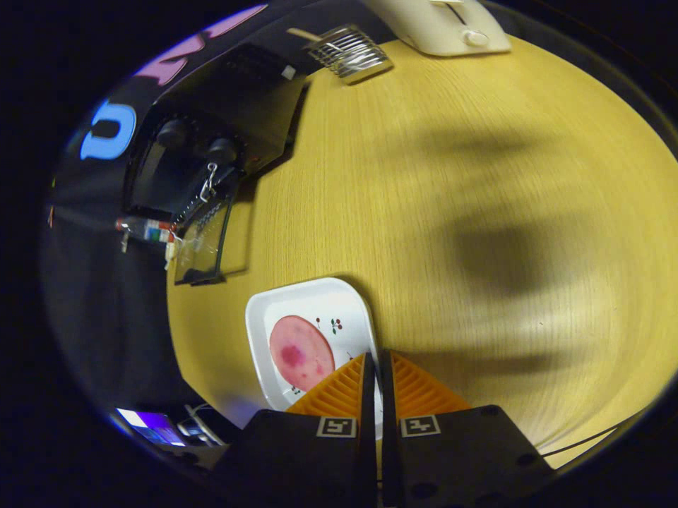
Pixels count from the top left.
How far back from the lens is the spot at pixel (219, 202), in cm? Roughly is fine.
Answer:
27
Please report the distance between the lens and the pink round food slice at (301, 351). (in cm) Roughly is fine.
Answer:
19
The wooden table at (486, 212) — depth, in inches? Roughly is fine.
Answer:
5
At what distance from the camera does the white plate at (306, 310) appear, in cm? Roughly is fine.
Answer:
19
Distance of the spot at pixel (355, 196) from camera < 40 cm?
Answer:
Yes
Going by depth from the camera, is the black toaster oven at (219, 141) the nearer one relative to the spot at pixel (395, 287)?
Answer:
No
